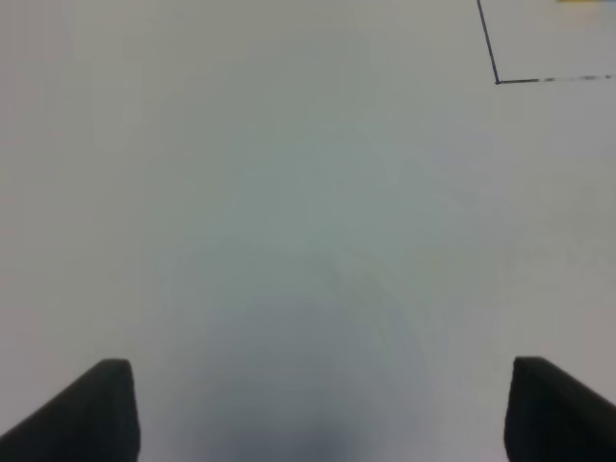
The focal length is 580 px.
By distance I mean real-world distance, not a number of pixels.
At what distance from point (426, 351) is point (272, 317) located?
10.8cm

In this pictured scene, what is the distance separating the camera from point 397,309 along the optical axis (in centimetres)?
41.1

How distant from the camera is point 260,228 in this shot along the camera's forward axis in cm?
43.4

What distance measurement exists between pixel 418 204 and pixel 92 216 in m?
0.243

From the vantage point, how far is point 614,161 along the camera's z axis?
0.449 metres

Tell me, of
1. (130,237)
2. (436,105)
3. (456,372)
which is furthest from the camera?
(436,105)

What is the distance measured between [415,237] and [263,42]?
209 mm

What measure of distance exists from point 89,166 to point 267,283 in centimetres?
16.8

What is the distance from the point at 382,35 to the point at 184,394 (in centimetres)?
32.5

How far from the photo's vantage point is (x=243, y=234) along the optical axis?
1.418ft

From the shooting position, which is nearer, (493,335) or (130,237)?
(493,335)

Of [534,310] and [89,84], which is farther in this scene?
[89,84]

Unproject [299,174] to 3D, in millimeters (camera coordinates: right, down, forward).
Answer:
(-5, -41, 449)

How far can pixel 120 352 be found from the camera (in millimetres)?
401

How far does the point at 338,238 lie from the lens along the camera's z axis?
430 millimetres

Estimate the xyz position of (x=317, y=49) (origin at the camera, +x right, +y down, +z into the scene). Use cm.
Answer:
(0.9, -14.8, 49.0)

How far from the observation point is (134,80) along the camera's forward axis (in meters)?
0.482

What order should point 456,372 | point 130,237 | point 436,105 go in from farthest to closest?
1. point 436,105
2. point 130,237
3. point 456,372

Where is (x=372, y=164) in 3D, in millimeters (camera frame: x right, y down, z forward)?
(51, -49, 452)

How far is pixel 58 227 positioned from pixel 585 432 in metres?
0.413

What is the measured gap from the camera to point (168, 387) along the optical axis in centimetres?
39.2

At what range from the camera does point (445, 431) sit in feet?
1.250
